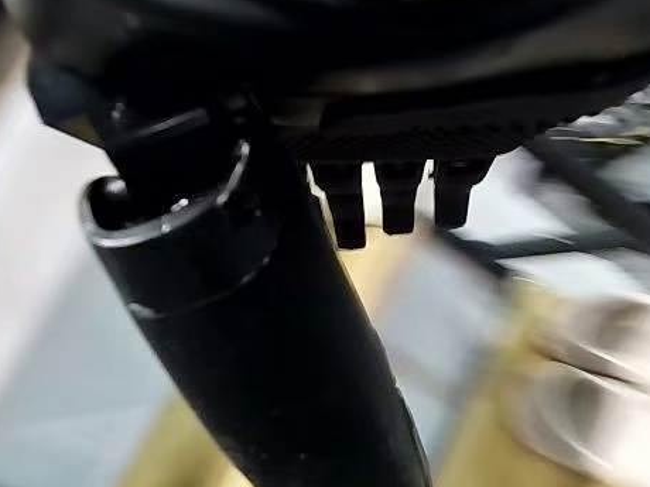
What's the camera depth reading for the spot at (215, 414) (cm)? approximately 7.6 centimeters
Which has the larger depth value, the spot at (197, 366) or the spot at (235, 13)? the spot at (197, 366)
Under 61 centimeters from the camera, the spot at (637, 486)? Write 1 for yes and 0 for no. 1
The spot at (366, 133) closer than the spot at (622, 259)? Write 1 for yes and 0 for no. 1
